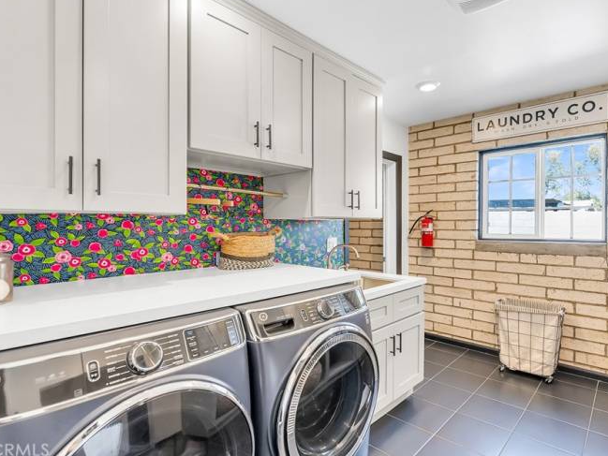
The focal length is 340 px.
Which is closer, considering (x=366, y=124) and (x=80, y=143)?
(x=80, y=143)

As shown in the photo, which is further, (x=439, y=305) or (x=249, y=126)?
(x=439, y=305)

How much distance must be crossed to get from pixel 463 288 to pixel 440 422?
5.36ft

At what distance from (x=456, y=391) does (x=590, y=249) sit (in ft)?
5.41

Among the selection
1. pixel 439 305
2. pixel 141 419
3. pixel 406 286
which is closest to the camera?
pixel 141 419

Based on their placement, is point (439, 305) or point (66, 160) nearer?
point (66, 160)

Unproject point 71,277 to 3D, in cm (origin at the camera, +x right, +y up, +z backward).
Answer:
(-101, -22, -155)

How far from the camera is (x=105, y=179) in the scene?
1306 millimetres

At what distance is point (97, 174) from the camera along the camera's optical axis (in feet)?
4.21

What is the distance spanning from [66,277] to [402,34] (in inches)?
85.5

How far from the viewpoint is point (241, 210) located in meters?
2.20

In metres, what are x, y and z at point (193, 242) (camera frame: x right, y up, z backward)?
(-0.62, -0.08, -1.96)

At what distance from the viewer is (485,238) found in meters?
3.46

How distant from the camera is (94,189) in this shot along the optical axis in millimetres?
1281

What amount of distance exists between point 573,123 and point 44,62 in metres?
3.62

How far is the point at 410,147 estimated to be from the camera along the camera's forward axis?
3.94 metres

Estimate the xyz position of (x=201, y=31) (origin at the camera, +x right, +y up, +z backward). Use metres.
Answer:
(-0.46, 0.90, -1.58)

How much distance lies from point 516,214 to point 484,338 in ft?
4.21

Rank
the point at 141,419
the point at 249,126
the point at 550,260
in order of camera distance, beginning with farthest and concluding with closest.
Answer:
the point at 550,260 → the point at 249,126 → the point at 141,419

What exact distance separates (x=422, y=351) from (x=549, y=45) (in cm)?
224

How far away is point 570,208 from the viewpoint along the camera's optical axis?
298cm

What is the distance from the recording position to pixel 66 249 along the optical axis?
1.55 metres

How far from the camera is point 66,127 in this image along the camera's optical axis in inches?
48.2
